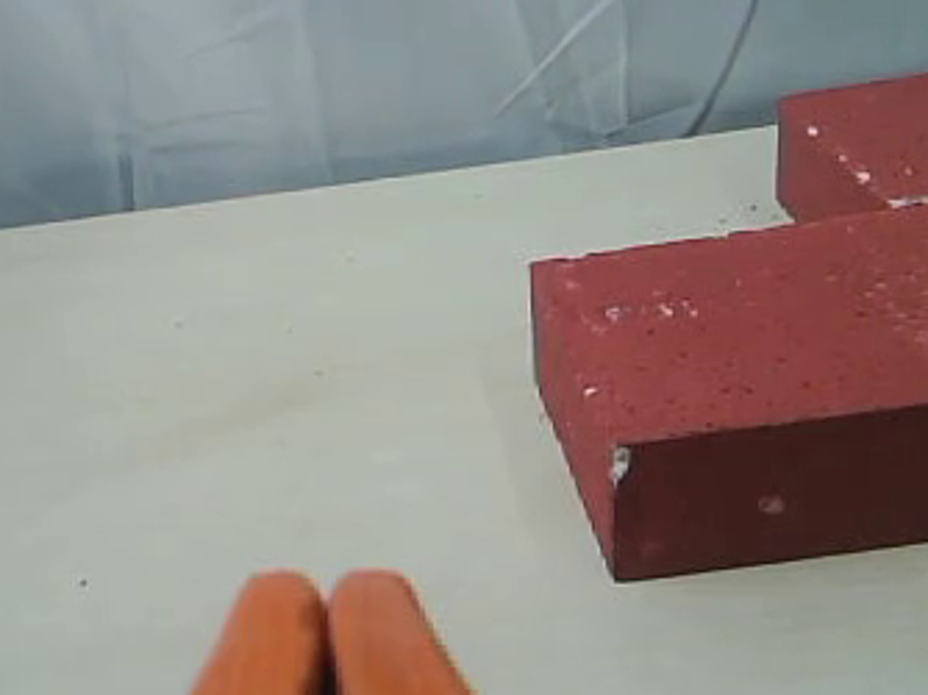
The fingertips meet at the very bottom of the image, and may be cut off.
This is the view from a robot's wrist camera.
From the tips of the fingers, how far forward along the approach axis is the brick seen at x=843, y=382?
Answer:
0.27 metres
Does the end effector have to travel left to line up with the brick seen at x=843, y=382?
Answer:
No
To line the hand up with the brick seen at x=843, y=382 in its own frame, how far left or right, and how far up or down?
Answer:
Right: 0.15 metres, then down: 0.09 metres
